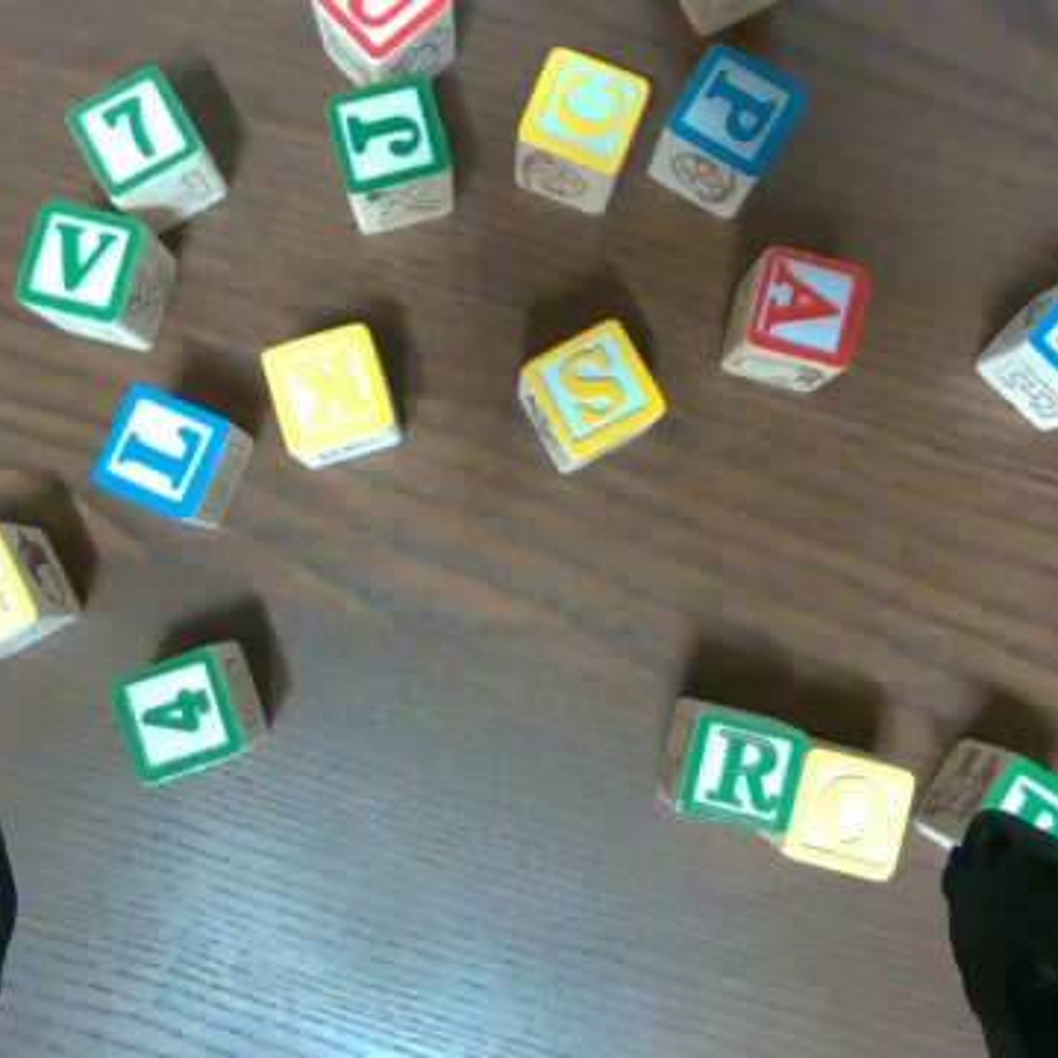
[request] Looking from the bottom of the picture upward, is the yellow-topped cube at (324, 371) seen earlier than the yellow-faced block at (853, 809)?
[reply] no
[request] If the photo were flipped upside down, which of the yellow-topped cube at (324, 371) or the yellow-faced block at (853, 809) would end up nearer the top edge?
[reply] the yellow-faced block
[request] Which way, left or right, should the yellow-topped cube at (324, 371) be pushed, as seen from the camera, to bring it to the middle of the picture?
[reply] right
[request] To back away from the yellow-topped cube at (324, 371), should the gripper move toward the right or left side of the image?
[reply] right
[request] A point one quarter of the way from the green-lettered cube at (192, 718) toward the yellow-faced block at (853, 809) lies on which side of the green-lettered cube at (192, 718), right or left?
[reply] right
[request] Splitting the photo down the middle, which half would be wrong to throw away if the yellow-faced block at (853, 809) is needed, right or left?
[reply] right
